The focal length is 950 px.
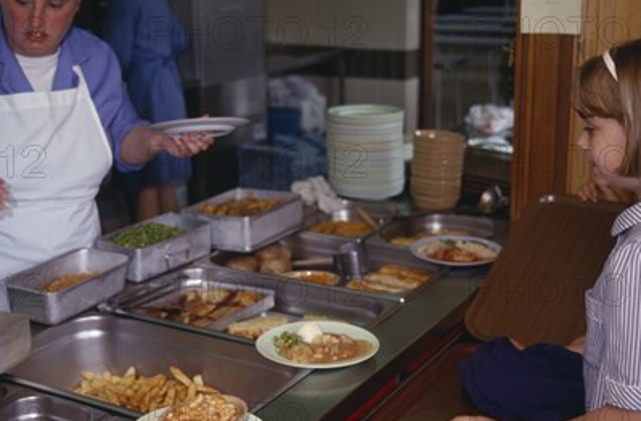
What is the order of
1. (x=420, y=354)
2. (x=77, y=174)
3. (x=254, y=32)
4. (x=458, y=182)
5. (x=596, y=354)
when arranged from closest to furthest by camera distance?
(x=596, y=354) < (x=420, y=354) < (x=77, y=174) < (x=458, y=182) < (x=254, y=32)

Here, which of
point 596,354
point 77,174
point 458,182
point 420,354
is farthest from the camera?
point 458,182

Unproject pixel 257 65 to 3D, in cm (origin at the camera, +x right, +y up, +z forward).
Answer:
(-34, 79, 517)

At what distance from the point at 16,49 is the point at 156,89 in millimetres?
2248

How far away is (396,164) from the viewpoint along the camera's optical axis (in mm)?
3105

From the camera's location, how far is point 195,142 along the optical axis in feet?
7.80

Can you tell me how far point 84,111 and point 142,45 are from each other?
7.10 ft

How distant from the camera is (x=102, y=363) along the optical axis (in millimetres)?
2027

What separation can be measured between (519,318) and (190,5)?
3071 millimetres

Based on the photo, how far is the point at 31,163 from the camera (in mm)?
2300

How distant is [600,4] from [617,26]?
9 centimetres

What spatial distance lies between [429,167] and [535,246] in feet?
1.99

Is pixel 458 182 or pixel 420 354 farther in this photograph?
pixel 458 182

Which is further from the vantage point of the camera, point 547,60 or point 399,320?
point 547,60

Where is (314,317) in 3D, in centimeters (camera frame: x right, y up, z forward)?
(-2, -25, 223)

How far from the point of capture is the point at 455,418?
1693 millimetres

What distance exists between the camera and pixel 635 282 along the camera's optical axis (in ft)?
4.75

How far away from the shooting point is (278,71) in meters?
5.38

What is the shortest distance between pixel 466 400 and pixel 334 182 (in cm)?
137

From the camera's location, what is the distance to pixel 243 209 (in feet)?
8.80

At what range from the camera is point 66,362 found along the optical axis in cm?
199

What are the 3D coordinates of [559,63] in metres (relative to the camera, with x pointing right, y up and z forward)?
(0.65, 0.40, 2.58)
